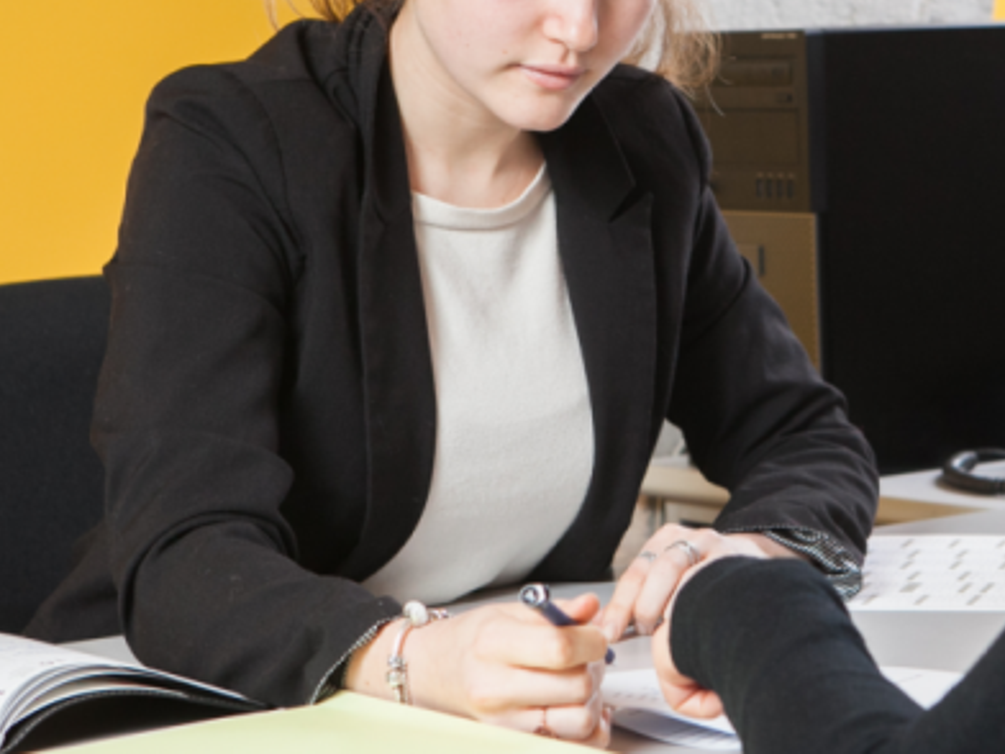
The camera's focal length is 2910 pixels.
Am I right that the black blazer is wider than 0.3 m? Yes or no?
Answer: Yes.
